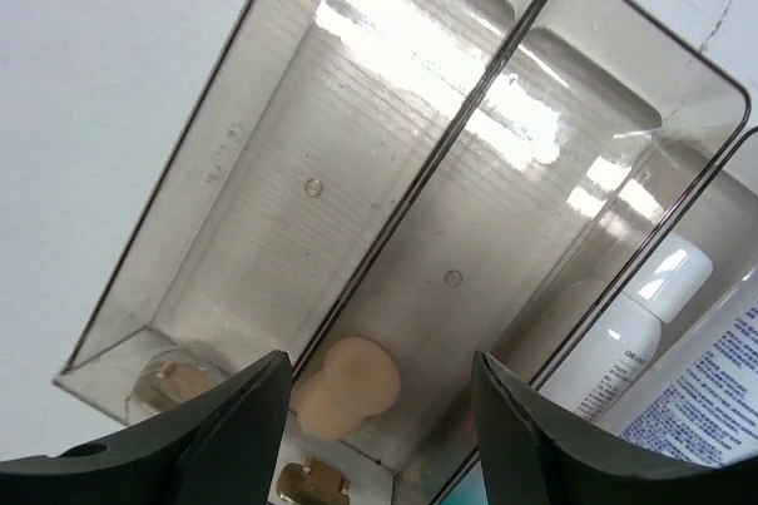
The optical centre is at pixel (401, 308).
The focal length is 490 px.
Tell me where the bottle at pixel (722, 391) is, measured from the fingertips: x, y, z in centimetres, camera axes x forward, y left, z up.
(1.2, -11.3, -1.1)
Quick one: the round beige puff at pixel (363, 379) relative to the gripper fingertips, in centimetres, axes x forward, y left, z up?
(7.2, 1.1, -1.5)
